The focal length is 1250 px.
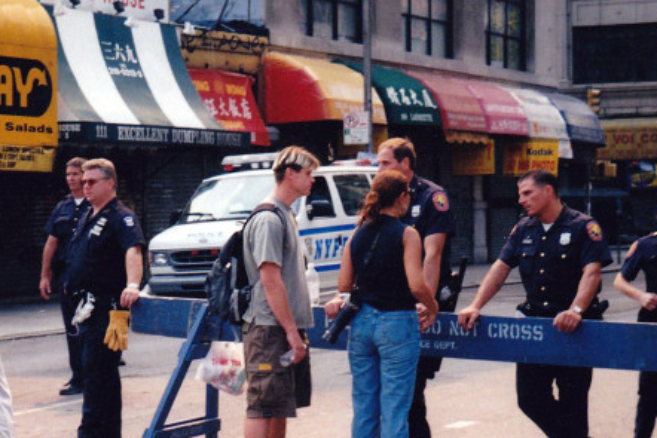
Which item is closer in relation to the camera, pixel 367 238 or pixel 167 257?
pixel 367 238

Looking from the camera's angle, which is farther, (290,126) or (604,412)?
(290,126)

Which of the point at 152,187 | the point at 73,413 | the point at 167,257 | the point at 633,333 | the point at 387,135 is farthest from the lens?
the point at 387,135

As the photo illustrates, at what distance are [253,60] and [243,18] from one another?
91cm

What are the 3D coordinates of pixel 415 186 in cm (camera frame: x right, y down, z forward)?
(51, -19, 747)

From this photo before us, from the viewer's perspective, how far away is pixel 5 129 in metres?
19.3

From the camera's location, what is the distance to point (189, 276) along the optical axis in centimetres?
1710

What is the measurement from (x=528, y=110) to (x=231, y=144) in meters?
13.1

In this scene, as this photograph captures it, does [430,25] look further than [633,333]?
Yes

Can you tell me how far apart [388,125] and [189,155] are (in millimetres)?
5711

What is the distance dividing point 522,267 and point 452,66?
26.8 m

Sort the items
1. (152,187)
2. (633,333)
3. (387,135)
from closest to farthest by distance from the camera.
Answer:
(633,333), (152,187), (387,135)

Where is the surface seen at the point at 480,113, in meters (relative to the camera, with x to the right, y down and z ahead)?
(3.80, -2.63, 31.68)

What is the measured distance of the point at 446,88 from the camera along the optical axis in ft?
101

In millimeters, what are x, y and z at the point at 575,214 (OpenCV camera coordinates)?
(1354, -23, 6950)

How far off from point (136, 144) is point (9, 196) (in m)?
2.38

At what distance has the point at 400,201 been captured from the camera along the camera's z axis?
6.55 meters

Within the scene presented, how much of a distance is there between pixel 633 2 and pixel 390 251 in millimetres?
47676

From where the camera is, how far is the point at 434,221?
7274 millimetres

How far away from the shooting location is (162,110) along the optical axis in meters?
22.0

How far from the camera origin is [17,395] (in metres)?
10.9

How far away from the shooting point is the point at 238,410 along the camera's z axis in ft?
32.6

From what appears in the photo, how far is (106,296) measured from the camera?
8.26 m
